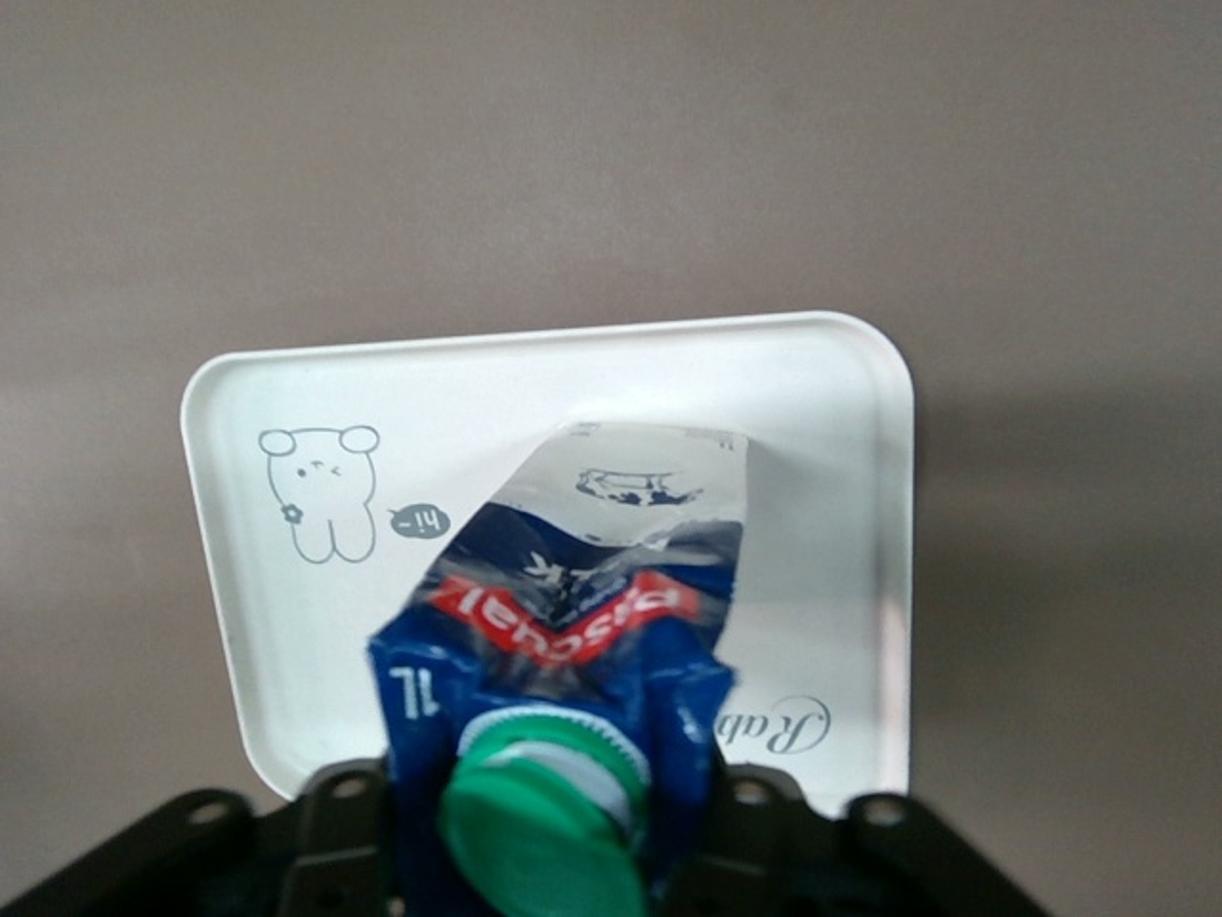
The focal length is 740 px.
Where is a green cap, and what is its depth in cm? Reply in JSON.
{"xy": [541, 822], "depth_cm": 10.4}
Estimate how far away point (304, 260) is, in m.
0.32
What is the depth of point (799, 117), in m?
0.27
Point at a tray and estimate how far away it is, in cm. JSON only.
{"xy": [409, 430], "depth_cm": 32.3}
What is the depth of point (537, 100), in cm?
28.3
